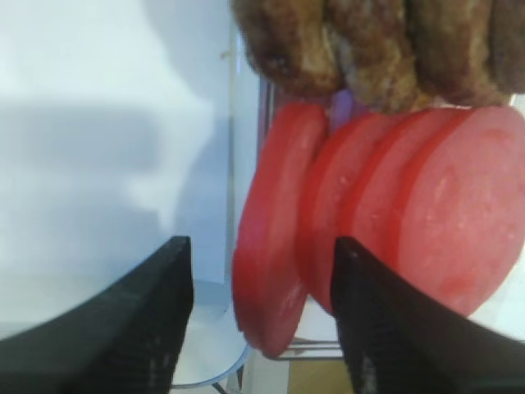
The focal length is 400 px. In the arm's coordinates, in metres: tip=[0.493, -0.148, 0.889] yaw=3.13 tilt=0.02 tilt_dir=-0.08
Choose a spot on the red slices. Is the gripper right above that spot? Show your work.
Red slices: pixel (275, 238)
Where the gripper would land: (264, 295)
Gap right in the picture: about 0.004 m
Gap up in the picture: about 0.024 m
Picture right, in the arm's axes = (cos(yaw), sin(yaw)) = (cos(3.13), sin(3.13)) = (-1.000, 0.012)
Picture up, in the arm's axes = (-sin(yaw), cos(yaw)) = (-0.012, -1.000)
Move = gap right * picture right + gap up * picture up = 0.004 * (-1.000, 0.012) + 0.024 * (-0.012, -1.000) = (-0.004, -0.024) m
New position = tip + move = (0.493, -0.148) + (-0.004, -0.024) = (0.489, -0.172) m
Distance to move = sqrt((-0.004)^2 + (-0.024)^2) = 0.024 m
Lined up (within 0.02 m)? 0.024 >= 0.02, so no
